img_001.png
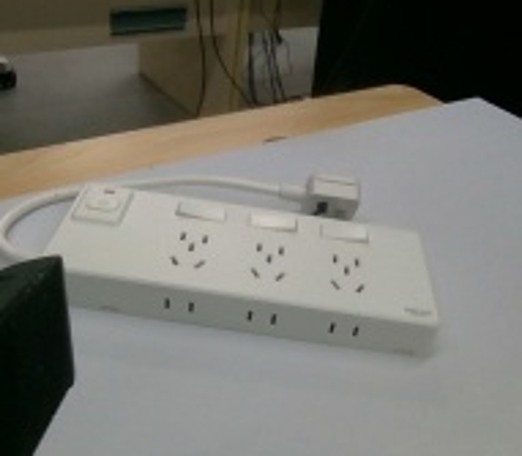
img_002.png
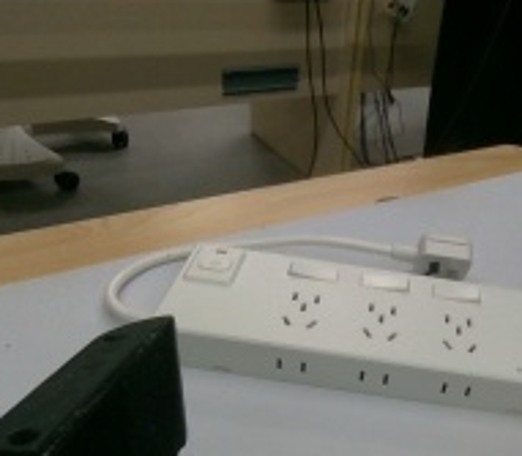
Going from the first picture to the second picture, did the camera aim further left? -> Yes.
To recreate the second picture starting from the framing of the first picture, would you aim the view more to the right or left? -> Left.
